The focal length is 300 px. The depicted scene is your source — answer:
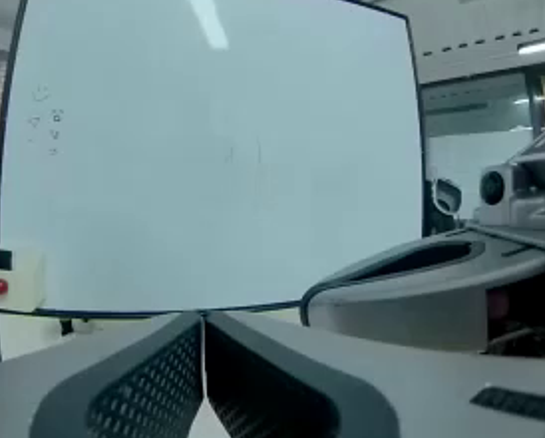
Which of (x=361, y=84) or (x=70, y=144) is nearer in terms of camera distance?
(x=70, y=144)

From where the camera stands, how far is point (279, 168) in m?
0.762

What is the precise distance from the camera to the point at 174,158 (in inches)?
25.53

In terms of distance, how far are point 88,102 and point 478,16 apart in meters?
3.584

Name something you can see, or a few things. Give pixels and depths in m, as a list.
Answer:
- box [10,277]: 0.449 m

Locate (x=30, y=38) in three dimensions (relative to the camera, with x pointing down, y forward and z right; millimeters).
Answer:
(-404, 468, -551)

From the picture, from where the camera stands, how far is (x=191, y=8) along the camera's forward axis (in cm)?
62.0

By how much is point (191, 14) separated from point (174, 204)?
0.484m

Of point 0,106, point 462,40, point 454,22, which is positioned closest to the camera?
point 0,106

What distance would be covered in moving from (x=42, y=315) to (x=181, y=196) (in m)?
0.435

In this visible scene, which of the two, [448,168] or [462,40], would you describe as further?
[448,168]

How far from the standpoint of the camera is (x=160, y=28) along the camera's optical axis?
59.5cm

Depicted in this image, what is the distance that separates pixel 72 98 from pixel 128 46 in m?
0.183

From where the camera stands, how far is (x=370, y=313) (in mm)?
142

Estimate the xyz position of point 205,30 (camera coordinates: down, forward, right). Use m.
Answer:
(-0.470, 0.643, -0.155)

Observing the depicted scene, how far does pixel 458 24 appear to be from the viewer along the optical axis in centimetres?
256.4

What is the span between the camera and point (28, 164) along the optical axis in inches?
20.18

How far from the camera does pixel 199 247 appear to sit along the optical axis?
69.8cm
